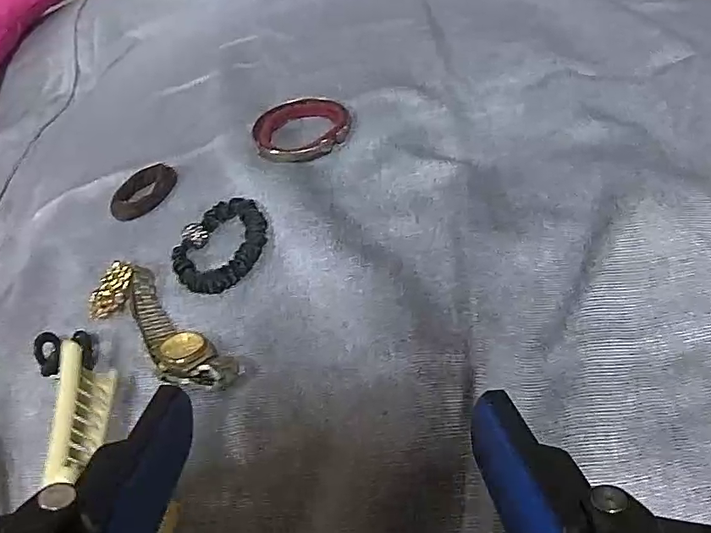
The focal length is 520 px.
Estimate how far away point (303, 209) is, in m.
0.27
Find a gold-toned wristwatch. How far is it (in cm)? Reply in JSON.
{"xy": [183, 357], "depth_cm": 22.5}
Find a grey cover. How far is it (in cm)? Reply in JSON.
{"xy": [606, 193], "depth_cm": 21.6}
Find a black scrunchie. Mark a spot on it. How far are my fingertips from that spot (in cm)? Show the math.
Where the fingertips would meet: pixel (331, 401), depth ≈ 12.9 cm
Black scrunchie: pixel (216, 281), depth ≈ 25.1 cm
Forward = object depth − fingertip depth = 25.1 − 12.9 = 12.2 cm
Right of the fingertips ≈ -5.5 cm
Down from the fingertips ≈ -2.5 cm
Total distance = √(forward² + right² + down²) = √(12.2² + (-5.5)² + (-2.5)²) = 13.6 cm
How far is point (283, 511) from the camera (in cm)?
17.2
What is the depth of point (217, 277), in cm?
25.2
